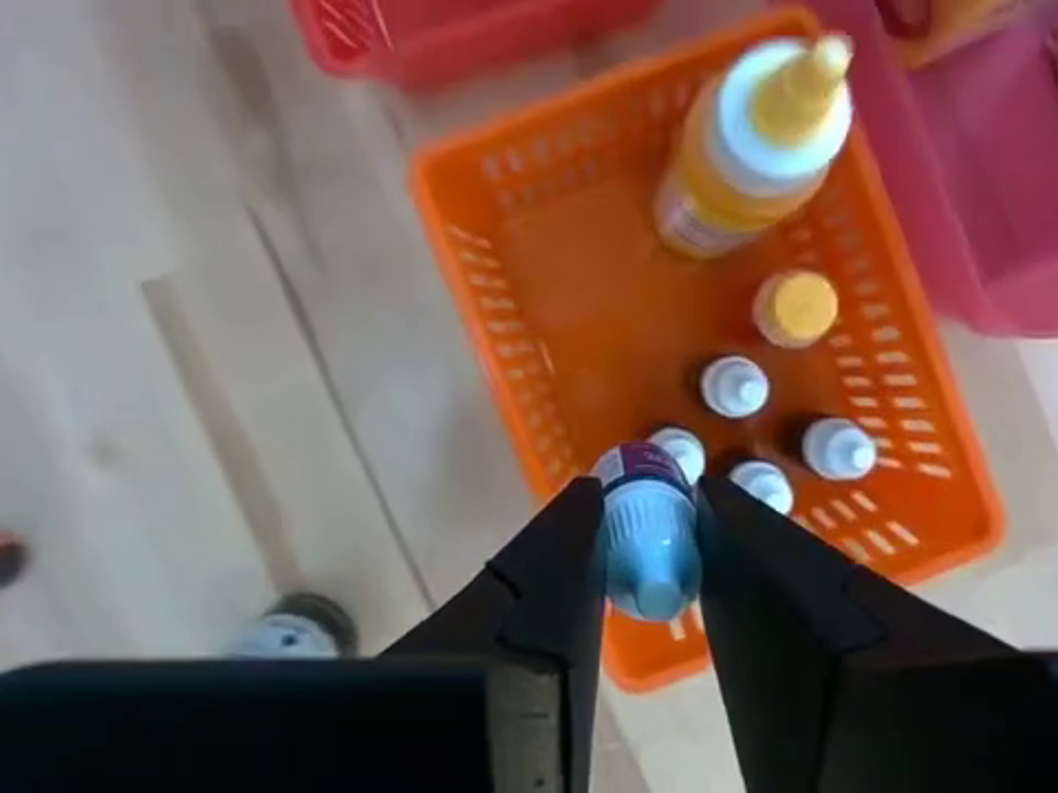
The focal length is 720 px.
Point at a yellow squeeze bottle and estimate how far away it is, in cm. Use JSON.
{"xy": [768, 122], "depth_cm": 13.7}
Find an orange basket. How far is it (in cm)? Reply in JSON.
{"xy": [602, 318], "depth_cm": 23.8}
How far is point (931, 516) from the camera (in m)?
0.201
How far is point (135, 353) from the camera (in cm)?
23.7
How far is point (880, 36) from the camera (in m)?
0.171
